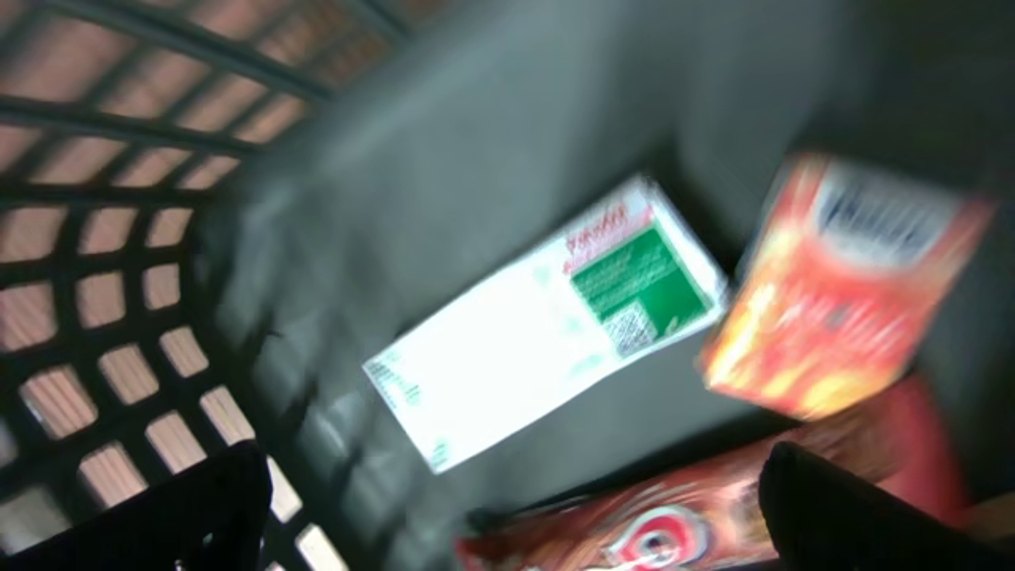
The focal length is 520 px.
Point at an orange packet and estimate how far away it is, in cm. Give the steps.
Pixel: (841, 276)
Edge pixels: (747, 253), (927, 327)
Size in the image = √((927 - 747)² + (327 - 253)²) = 195 px
Actual size ≈ 5.4 cm
Depth = focal length × actual size / size in the image = 520 × 5.4 / 195 = 14.4 cm
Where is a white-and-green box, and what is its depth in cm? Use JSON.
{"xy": [547, 319], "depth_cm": 17.4}
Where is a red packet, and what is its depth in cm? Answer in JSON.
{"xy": [682, 516], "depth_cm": 17.4}
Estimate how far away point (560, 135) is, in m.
0.187
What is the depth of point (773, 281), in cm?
15.3
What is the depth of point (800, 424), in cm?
17.1
